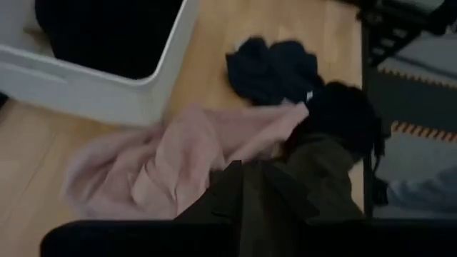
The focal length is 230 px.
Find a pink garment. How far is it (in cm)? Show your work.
Position in the image: (138, 171)
Edge pixels: (70, 200), (296, 124)
Apparent size = sqrt((296 - 70)**2 + (200 - 124)**2) = 238 px
Real size ~ 39.4 cm
Depth = focal length * real size / apparent size = 230 * 39.4 / 238 = 38.1 cm
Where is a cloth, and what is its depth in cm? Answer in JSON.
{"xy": [273, 77], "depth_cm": 48.4}
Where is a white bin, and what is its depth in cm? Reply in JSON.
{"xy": [64, 83], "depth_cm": 27.4}
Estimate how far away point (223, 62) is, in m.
0.536
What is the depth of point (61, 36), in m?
0.398
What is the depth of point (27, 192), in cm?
36.9
